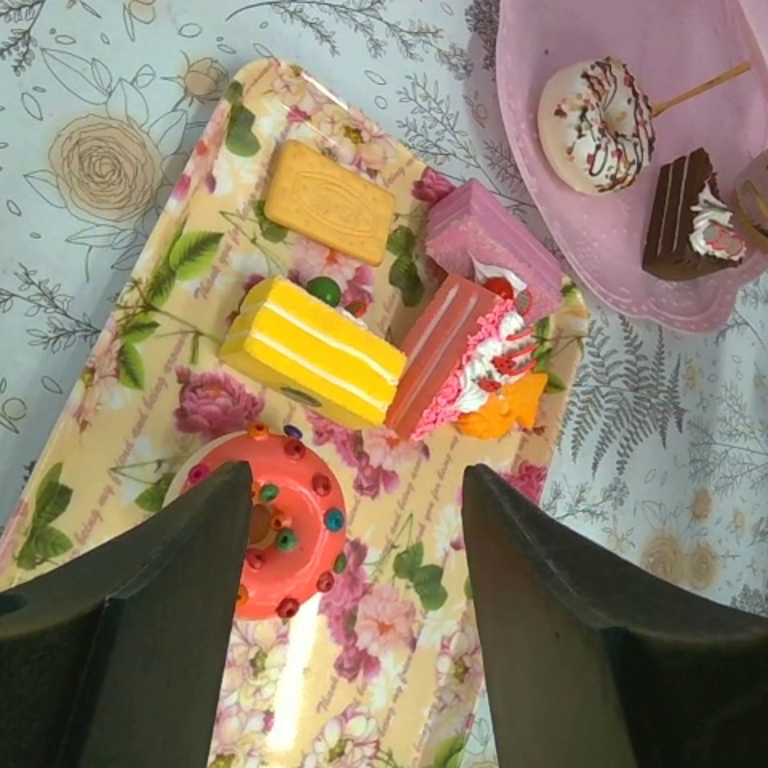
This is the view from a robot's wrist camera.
After a quarter turn clockwise of the image, which of the red round cake seen at x=296, y=536 or the chocolate cake seen at x=692, y=247 lies closer to the left edge? Answer: the red round cake
In which direction, left or right, would the chocolate cake seen at x=692, y=247 travel across the frame if it were taken away from the middle? Answer: right
In a copy of this image mirrored top-to-bottom, is the chocolate cake seen at x=692, y=247 to the right or left of the yellow cake seen at x=296, y=344? Answer: right
Suppose the lens is sharp at the distance of the chocolate cake seen at x=692, y=247. Is the yellow cake seen at x=296, y=344 blurry from being behind the focus or in front of the focus? Answer: in front of the focus
After applying np.flipud to the image, which would appear lower, the red round cake seen at x=296, y=536 or the chocolate cake seen at x=692, y=247? Answer: the chocolate cake
